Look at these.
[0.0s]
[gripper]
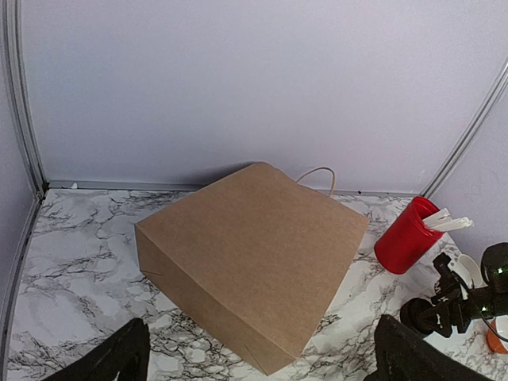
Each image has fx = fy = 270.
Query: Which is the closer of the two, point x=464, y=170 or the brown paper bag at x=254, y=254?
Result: That's the brown paper bag at x=254, y=254.
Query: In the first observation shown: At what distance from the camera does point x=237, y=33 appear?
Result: The camera is 389 mm from point x=237, y=33.
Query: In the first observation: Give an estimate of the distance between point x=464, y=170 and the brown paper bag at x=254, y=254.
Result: Around 837 mm.
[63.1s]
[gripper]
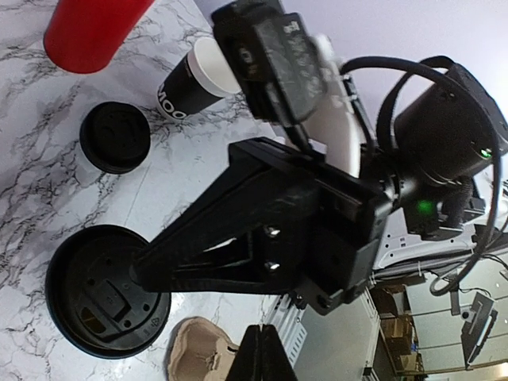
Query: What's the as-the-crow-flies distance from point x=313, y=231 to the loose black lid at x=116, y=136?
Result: That's roughly 246 mm.
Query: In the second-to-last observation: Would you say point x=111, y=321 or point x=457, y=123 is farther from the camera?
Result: Point x=457, y=123 is deeper.
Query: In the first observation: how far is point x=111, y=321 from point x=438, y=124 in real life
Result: About 904 mm, straight-line.
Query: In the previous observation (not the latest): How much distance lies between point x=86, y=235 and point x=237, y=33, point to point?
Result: Somewhere around 438 mm.
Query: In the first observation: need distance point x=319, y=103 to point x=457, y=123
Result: Just about 522 mm.
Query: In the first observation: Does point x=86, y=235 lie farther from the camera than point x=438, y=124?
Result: No.
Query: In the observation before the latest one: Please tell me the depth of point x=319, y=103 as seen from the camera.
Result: 525 mm, roughly.
